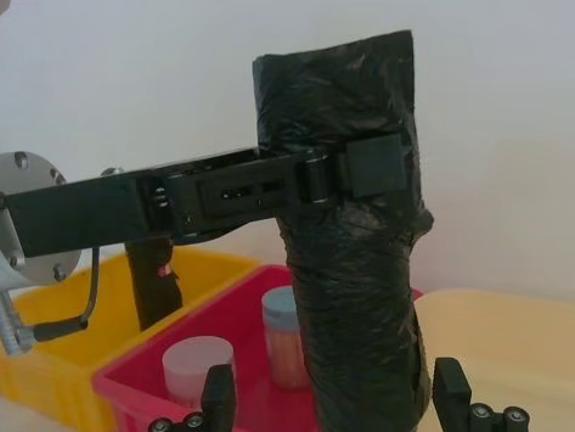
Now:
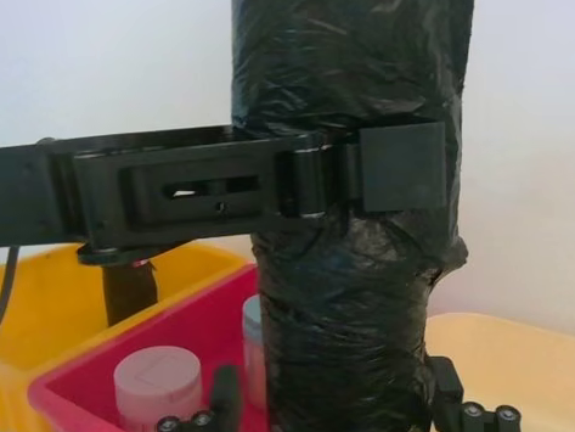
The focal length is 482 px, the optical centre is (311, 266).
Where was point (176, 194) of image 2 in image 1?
[231, 195]
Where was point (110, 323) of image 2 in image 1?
[144, 326]
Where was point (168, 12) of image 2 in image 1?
[170, 46]
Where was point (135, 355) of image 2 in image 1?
[178, 345]
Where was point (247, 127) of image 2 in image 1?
[271, 148]
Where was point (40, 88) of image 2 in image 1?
[55, 123]
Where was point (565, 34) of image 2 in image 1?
[521, 40]
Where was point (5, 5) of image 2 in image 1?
[19, 51]
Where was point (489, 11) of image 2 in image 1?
[454, 25]
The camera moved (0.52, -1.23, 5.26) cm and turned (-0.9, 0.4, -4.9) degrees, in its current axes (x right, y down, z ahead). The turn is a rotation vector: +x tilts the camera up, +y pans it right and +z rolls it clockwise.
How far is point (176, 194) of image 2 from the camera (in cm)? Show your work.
In image 1: (231, 195)
Lens distortion: small
With the camera's turn undone = (231, 195) rotated by (0.9, -0.4, 4.9) degrees = (234, 180)
Shift in x = 234 − 176 = 58 px
Pixels from centre = 234 − 311 = -77 px
Depth = (focal length × move right − pixels from centre × move ahead) / shift = (482 × 0.52 − (-77) × 5.26) / 58 = (250.64 − (-405.02)) / 58 = 655.66 / 58 = 11.3 cm
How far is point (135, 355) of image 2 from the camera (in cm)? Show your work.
In image 1: (178, 345)
Lens distortion: small
With the camera's turn undone = (178, 345) rotated by (0.9, -0.4, 4.9) degrees = (169, 326)
Shift in x = 169 − 135 = 34 px
Pixels from centre = 169 − 311 = -142 px
Depth = (focal length × move right − pixels from centre × move ahead) / shift = (482 × 0.52 − (-142) × 5.26) / 34 = (250.64 − (-746.92)) / 34 = 997.56 / 34 = 29.3 cm
